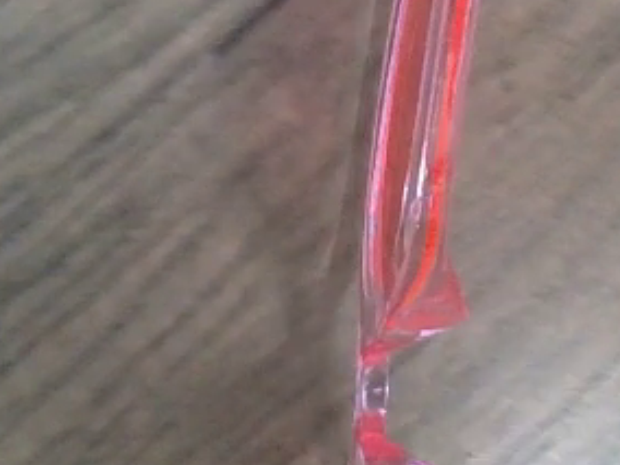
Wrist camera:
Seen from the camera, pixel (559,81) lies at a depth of 5.2 inches.
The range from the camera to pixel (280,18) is 5.2 inches.
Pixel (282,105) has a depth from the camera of 5.2 inches.
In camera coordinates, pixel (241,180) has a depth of 5.2 inches.
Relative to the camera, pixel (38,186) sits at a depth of 5.2 inches.
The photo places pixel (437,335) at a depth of 5.1 inches.
